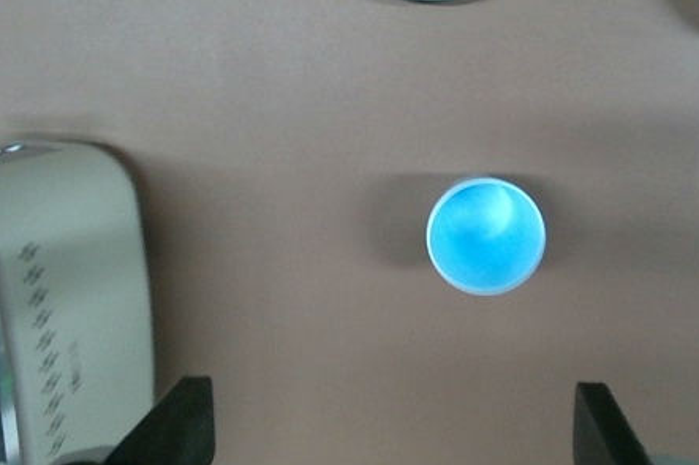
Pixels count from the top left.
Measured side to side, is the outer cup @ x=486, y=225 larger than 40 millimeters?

yes

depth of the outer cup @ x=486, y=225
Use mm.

Around 478 millimeters.

